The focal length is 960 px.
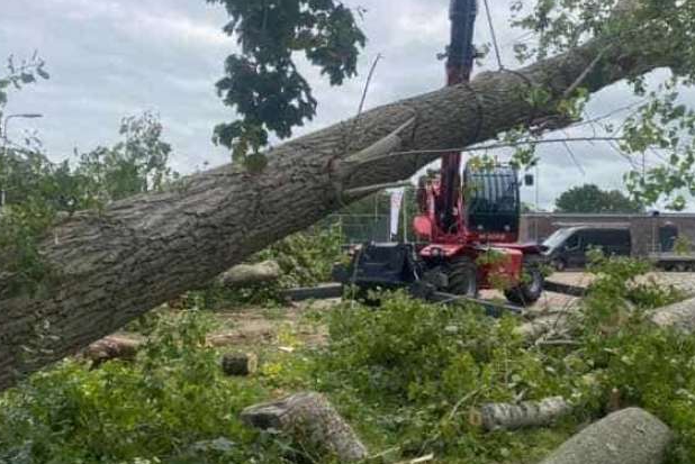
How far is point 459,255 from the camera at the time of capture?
11.6m

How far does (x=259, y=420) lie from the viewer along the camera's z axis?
4.45 meters

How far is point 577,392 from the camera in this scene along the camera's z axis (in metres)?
5.52

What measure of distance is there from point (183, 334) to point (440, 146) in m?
1.70

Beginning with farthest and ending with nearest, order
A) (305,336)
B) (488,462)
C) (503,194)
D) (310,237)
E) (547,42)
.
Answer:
(310,237) > (503,194) > (305,336) > (547,42) > (488,462)

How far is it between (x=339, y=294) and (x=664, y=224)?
740 inches

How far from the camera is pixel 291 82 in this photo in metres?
7.96

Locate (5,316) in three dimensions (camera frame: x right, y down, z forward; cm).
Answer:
(-116, 29, 325)

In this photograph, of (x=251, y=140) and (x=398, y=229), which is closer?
(x=251, y=140)

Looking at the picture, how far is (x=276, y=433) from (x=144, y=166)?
1.36m

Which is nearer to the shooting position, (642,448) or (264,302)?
(642,448)

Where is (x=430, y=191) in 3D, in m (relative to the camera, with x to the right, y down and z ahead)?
(1.04, -0.51, 12.04)

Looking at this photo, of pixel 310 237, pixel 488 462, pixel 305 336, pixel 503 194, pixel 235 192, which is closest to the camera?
pixel 235 192

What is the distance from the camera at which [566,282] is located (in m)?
14.3

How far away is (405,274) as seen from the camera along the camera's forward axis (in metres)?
11.3

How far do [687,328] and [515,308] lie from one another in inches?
83.9

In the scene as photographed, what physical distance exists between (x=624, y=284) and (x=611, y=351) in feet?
4.51

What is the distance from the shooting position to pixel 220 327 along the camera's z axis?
9156mm

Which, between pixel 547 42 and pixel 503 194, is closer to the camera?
pixel 547 42

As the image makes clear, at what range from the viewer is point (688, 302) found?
7.78 metres

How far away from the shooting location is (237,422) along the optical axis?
432 cm

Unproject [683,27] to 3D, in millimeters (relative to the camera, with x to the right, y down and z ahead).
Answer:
(1905, -1162, 5430)

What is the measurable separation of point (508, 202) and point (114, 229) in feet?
29.4
